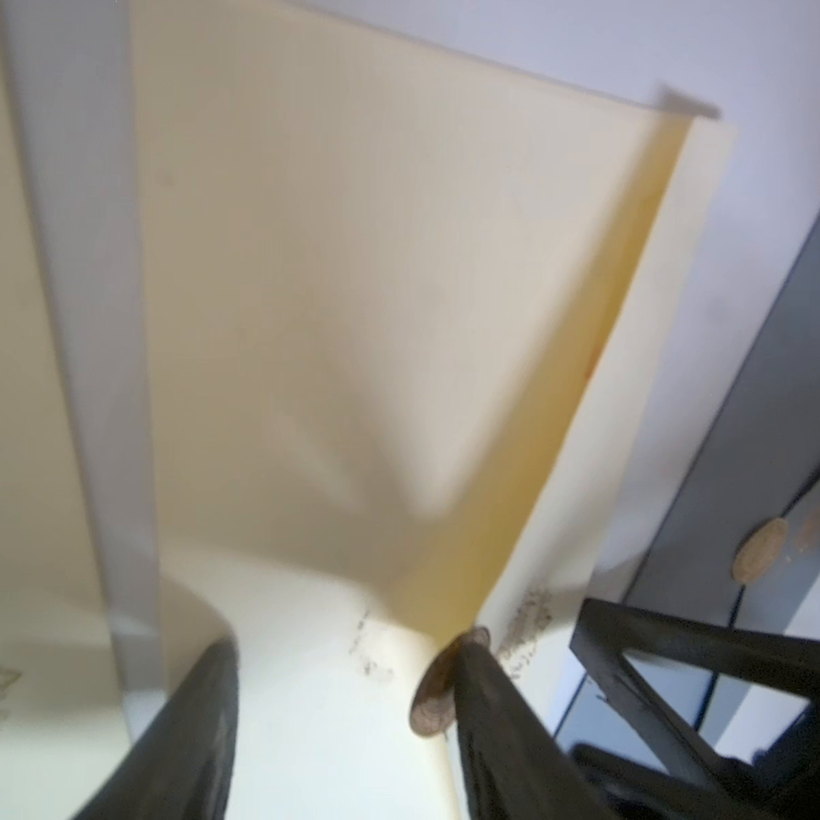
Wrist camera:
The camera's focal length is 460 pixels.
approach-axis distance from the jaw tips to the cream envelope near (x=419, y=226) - 2 cm
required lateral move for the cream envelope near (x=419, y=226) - right
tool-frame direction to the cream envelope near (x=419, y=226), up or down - up
